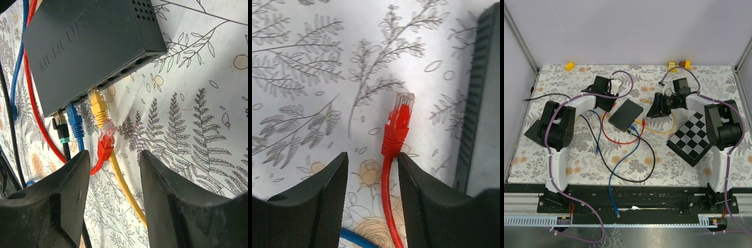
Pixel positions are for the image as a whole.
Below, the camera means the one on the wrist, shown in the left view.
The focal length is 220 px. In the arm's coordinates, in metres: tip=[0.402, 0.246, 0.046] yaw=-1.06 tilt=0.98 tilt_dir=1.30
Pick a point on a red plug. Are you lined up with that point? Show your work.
Red plug: at (105, 144)
Spot straight below the gripper: (153, 140)
Gap right in the image: about -0.040 m
Gap up in the image: about -0.011 m
Image right, in the arm's axes = (cos(yaw), sin(yaw)) = (cos(-1.06), sin(-1.06)) = (0.489, -0.872)
Image up, in the arm's axes = (-sin(yaw), cos(yaw)) = (0.872, 0.489)
Move = gap right * image right + gap up * image up = -0.040 * (0.489, -0.872) + (-0.011) * (0.872, 0.489) = (-0.029, 0.030) m
New position = tip + move = (0.402, 0.246) + (-0.029, 0.030) = (0.373, 0.276) m
Distance to move = sqrt((-0.029)^2 + 0.030^2) = 0.042 m
Lined up (within 0.02 m)? 0.042 >= 0.02, so no
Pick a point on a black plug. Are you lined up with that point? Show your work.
Black plug: at (61, 127)
Spot straight below the gripper: (153, 140)
Gap right in the image: about -0.113 m
Gap up in the image: about -0.009 m, after correcting for the viewing angle (in raw pixels, the point is above the landing spot)
Image right, in the arm's axes = (cos(yaw), sin(yaw)) = (cos(-1.06), sin(-1.06)) = (0.489, -0.872)
Image up, in the arm's axes = (-sin(yaw), cos(yaw)) = (0.872, 0.489)
Move = gap right * image right + gap up * image up = -0.113 * (0.489, -0.872) + (-0.009) * (0.872, 0.489) = (-0.063, 0.094) m
New position = tip + move = (0.402, 0.246) + (-0.063, 0.094) = (0.339, 0.340) m
Distance to move = sqrt((-0.063)^2 + 0.094^2) = 0.113 m
Lined up (within 0.02 m)? 0.113 >= 0.02, so no
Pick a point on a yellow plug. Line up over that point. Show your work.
Yellow plug: at (99, 107)
Spot straight below the gripper: (153, 140)
Gap right in the image: about -0.045 m
Gap up in the image: about 0.023 m
Image right, in the arm's axes = (cos(yaw), sin(yaw)) = (cos(-1.06), sin(-1.06)) = (0.489, -0.872)
Image up, in the arm's axes = (-sin(yaw), cos(yaw)) = (0.872, 0.489)
Move = gap right * image right + gap up * image up = -0.045 * (0.489, -0.872) + 0.023 * (0.872, 0.489) = (-0.002, 0.050) m
New position = tip + move = (0.402, 0.246) + (-0.002, 0.050) = (0.400, 0.296) m
Distance to move = sqrt((-0.002)^2 + 0.050^2) = 0.050 m
Lined up to begin with (within 0.02 m)? 0.050 >= 0.02, so no
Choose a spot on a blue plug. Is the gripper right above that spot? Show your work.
Blue plug: at (74, 120)
Spot straight below the gripper: (153, 140)
Gap right in the image: about -0.086 m
Gap up in the image: about 0.004 m
Image right, in the arm's axes = (cos(yaw), sin(yaw)) = (cos(-1.06), sin(-1.06)) = (0.489, -0.872)
Image up, in the arm's axes = (-sin(yaw), cos(yaw)) = (0.872, 0.489)
Move = gap right * image right + gap up * image up = -0.086 * (0.489, -0.872) + 0.004 * (0.872, 0.489) = (-0.039, 0.077) m
New position = tip + move = (0.402, 0.246) + (-0.039, 0.077) = (0.363, 0.323) m
Distance to move = sqrt((-0.039)^2 + 0.077^2) = 0.086 m
Lined up (within 0.02 m)? 0.086 >= 0.02, so no
